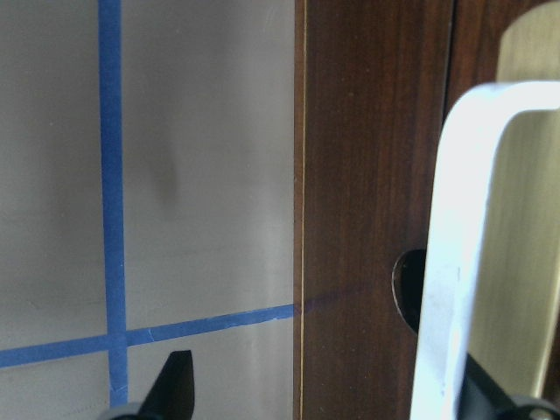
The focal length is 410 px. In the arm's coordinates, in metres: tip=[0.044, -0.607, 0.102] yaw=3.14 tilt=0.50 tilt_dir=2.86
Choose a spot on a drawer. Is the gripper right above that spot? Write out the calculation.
Drawer: at (376, 132)
Where the gripper would land: (225, 270)
Offset right in the image ~ 0.051 m
Offset up in the image ~ 0.084 m
Image right, in the arm's axes = (cos(yaw), sin(yaw)) = (cos(3.14), sin(3.14)) = (-1.000, 0.002)
Image up, in the arm's axes = (-sin(yaw), cos(yaw)) = (-0.002, -1.000)
Move = offset right * image right + offset up * image up = 0.051 * (-1.000, 0.002) + 0.084 * (-0.002, -1.000) = (-0.051, -0.084) m
Goal = tip + move = (0.044, -0.607) + (-0.051, -0.084) = (-0.007, -0.691) m
Distance to move = sqrt((-0.051)**2 + (-0.084)**2) = 0.098 m
Lined up (within 0.02 m)? 0.098 >= 0.02, so no
